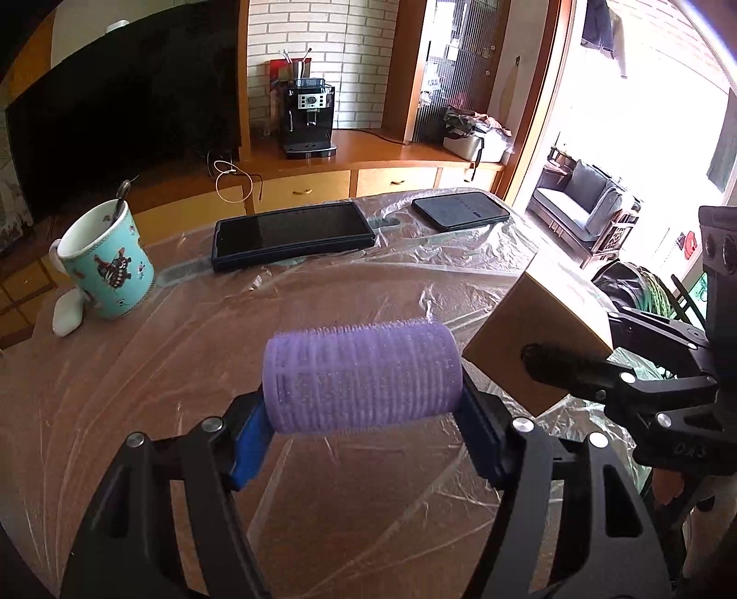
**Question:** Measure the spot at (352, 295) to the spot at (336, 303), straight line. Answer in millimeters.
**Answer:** That's roughly 16 mm.

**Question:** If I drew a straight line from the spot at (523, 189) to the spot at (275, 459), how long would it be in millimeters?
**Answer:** About 1888 mm apart.

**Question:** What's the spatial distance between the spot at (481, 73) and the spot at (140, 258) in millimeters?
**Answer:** Roughly 1871 mm in a straight line.

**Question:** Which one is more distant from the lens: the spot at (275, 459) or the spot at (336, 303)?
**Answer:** I think the spot at (336, 303).

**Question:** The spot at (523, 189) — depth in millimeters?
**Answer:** It's 1495 mm away.

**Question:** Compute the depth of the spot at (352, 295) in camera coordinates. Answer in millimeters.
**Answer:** It's roughly 233 mm from the lens.

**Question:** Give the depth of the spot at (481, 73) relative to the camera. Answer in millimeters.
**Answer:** Roughly 1178 mm.

